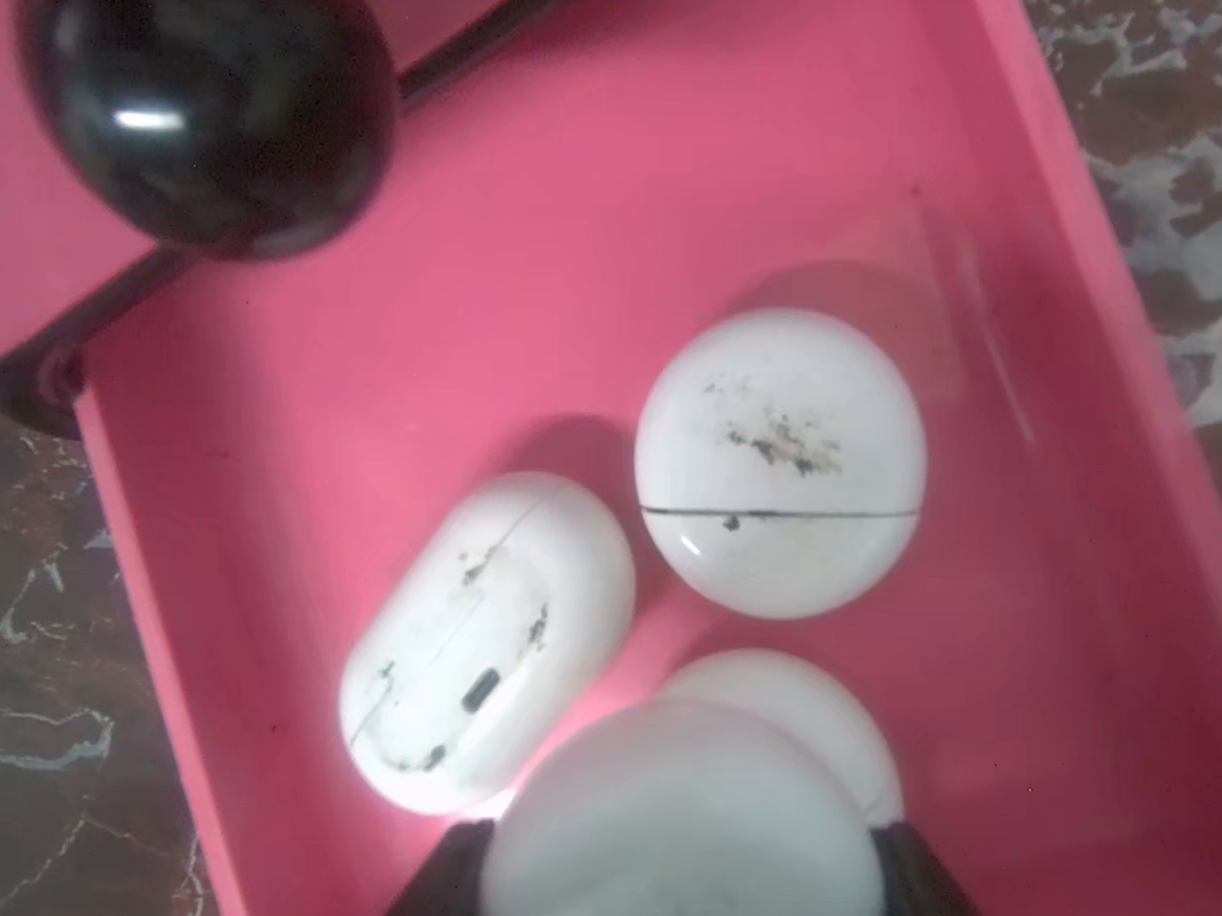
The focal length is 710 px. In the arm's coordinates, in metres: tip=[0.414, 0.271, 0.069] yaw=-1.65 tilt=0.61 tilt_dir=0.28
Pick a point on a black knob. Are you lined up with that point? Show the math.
Black knob: at (206, 61)
Where the gripper would land if lowered vertically: (678, 857)
Offset right in the picture ≈ -0.028 m
Offset up in the picture ≈ 0.077 m
Picture right, in the arm's axes = (cos(yaw), sin(yaw)) = (cos(-1.65), sin(-1.65)) = (-0.079, -0.997)
Picture up, in the arm's axes = (-sin(yaw), cos(yaw)) = (0.997, -0.079)
Move = offset right · picture right + offset up · picture up = -0.028 · (-0.079, -0.997) + 0.077 · (0.997, -0.079) = (0.079, 0.022) m
Target = tip + move = (0.414, 0.271) + (0.079, 0.022) = (0.493, 0.293) m
Distance to move = √(0.079² + 0.022²) = 0.082 m
Lined up (within 0.02 m)? 0.082 ≥ 0.02, so no
